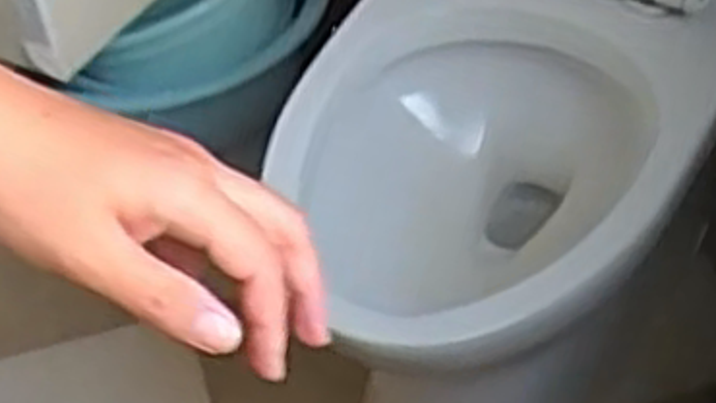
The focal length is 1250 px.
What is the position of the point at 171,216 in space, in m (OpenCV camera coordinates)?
(-0.060, 0.005, 0.419)

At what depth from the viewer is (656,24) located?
3.631 feet

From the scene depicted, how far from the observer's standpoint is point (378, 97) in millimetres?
1189

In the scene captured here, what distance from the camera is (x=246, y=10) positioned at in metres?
1.564

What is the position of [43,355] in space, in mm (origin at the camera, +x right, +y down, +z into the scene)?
(-343, 171, 1423)

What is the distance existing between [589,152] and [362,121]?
21.6cm

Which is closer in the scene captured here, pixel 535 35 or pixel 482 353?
pixel 482 353

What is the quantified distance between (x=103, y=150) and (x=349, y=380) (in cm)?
88.8

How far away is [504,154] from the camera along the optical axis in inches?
46.72

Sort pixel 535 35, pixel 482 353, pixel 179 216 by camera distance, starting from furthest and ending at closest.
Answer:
pixel 535 35, pixel 482 353, pixel 179 216

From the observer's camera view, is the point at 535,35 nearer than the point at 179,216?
No

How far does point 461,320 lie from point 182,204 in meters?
0.524

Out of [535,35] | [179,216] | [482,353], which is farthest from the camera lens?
[535,35]

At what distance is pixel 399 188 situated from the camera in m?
1.209

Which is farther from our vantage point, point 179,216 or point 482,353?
point 482,353

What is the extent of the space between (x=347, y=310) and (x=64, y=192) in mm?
554

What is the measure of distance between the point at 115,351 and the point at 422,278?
384 millimetres

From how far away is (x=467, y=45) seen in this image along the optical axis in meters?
1.168

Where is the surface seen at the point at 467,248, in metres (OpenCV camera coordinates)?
(0.105, 0.045, 1.201)

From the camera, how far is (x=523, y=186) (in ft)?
3.910

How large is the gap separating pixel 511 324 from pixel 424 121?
33.0cm

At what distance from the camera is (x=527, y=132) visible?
117.3 cm

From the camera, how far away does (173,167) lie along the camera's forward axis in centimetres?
42.0
